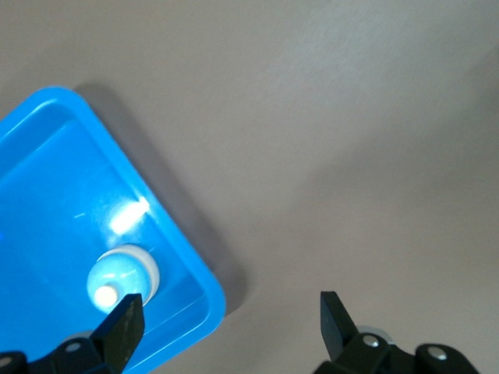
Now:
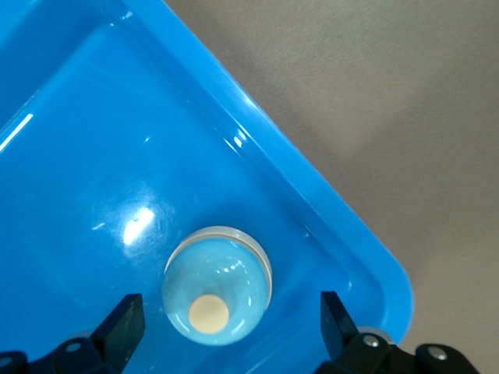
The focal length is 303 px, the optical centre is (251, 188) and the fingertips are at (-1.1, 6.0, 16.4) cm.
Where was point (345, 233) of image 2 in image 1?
[188, 263]
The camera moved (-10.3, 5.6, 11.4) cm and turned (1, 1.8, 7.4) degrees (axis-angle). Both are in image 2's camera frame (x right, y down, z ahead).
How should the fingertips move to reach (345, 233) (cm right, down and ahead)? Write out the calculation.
In image 1: (188, 263)
Lens distortion: small
Without the rotation = (188, 263) rotated by (-1, -1.8, -7.4) degrees = (188, 277)
Shift in x = 188 - 345 = -157 px
Pixels from centre = 188 - 251 = -63 px
Depth = (focal length * move right - pixels from centre * move ahead) / shift = (303 * (-10.3) - (-63) * 11.4) / (-157) = (-3120.9 - (-718.2)) / (-157) = -2402.7 / (-157) = 15.3 cm
Right of the camera = (x - centre x) * depth / focal length = (345 - 251) * 15.3 / 303 = 4.7 cm
Down from the camera = (y - centre y) * depth / focal length = (233 - 188) * 15.3 / 303 = 2.3 cm
Offset = (right, down, depth) - fingertips = (4.7, 2.3, 15.3) - (-1.1, 6.0, 16.4) = (5.8, -3.7, -1.1) cm
Would the fingertips close on that exact spot? no
